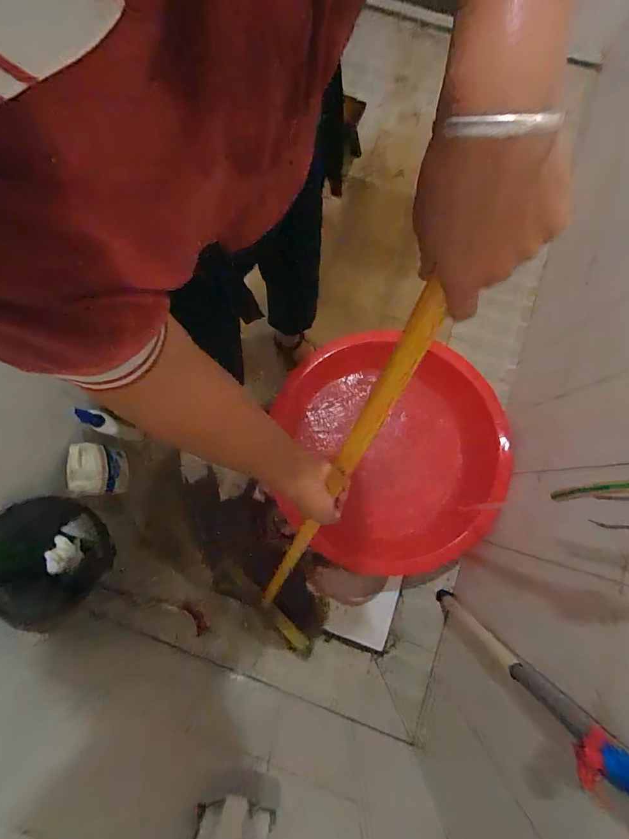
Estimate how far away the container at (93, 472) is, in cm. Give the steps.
Edge pixels: (65, 470), (129, 470)
Actual span: about 18.3 cm
Span in the image = 129 - 65 = 64 px
Focal length: about 370 px
Distance = focal length * actual span / span in the image = 370 * 18.3 / 64 = 105.8 cm
